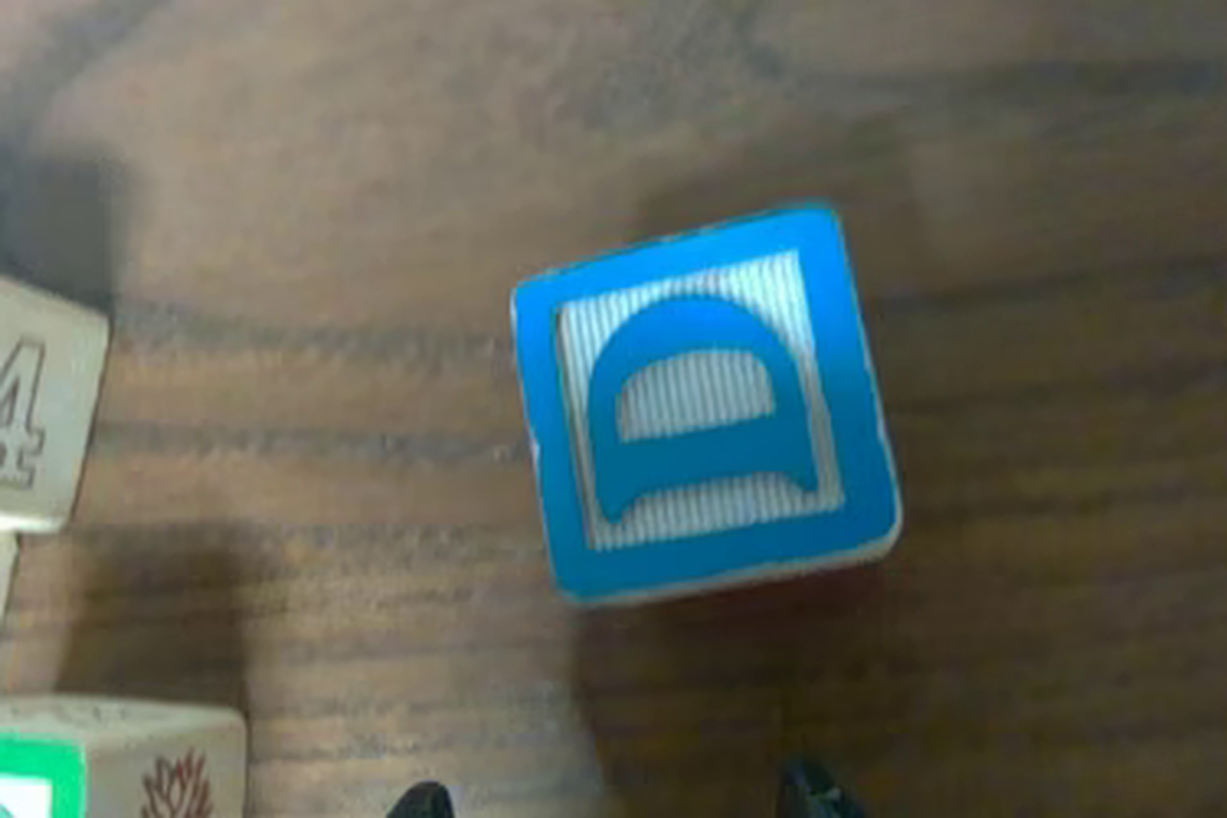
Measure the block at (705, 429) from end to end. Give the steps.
True span ≈ 3.1 cm
Endpoints: (668, 243), (736, 583)
Span in pixels = √((736 - 668)² + (583 - 243)²) = 347 px
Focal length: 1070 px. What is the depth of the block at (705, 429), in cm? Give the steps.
Depth = focal length · true span / span in pixels = 1070 · 3.1 / 347 = 9.6 cm
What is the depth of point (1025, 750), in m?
0.11
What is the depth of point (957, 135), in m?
0.12
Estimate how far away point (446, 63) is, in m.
0.14
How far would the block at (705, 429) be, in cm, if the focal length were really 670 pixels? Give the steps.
Depth = focal length · true span / span in pixels = 670 · 3.1 / 347 = 6.0 cm
